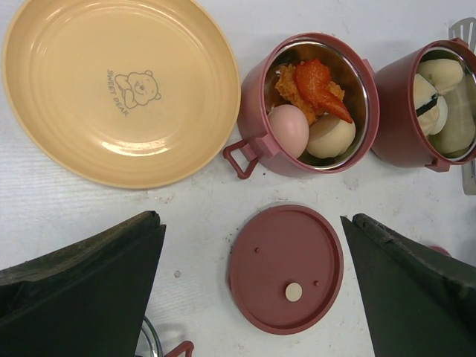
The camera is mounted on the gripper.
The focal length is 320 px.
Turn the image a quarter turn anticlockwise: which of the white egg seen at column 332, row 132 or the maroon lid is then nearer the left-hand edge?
the white egg
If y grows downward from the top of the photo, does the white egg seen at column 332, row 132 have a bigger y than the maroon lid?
no
